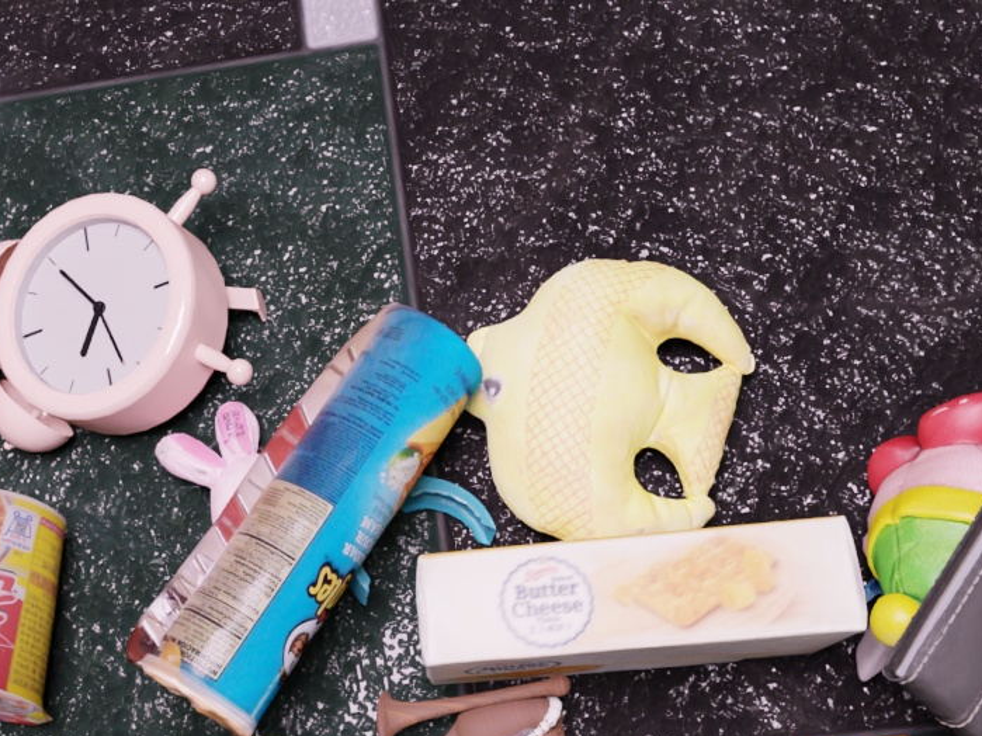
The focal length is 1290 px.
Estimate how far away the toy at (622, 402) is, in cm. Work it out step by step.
Endpoints: (472, 351), (752, 351)
Actual size: about 15.2 cm
Apparent size = 752 - 472 = 280 px
Distance = focal length * actual size / apparent size = 1290 * 15.2 / 280 = 70.0 cm
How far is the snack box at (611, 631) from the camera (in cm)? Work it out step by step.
Endpoints: (418, 623), (863, 581)
Actual size: about 22.7 cm
Apparent size = sqrt((863 - 418)^2 + (623 - 581)^2) = 447 px
Distance = focal length * actual size / apparent size = 1290 * 22.7 / 447 = 65.5 cm
